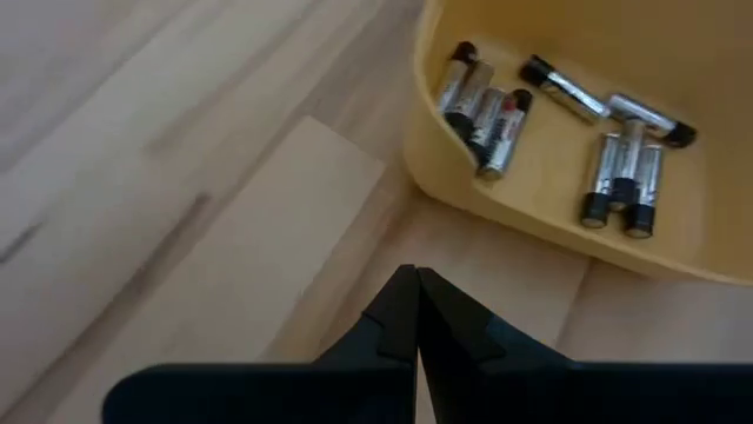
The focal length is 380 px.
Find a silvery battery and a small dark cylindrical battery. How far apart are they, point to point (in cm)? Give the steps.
Silvery battery: pixel (487, 117), depth ≈ 16.5 cm
Small dark cylindrical battery: pixel (539, 74), depth ≈ 17.7 cm
Offset in the image plane ≈ 3.6 cm
Depth offset = 17.7 − 16.5 = 1.2 cm
Straight-line distance = √(offset in the image plane² + depth offset²) = √(3.6² + 1.2²) = 3.8 cm
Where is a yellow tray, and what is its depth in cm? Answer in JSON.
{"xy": [662, 51], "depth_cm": 17.2}
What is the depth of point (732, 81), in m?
0.169
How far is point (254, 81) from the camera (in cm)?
16.1
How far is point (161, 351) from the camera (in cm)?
12.9
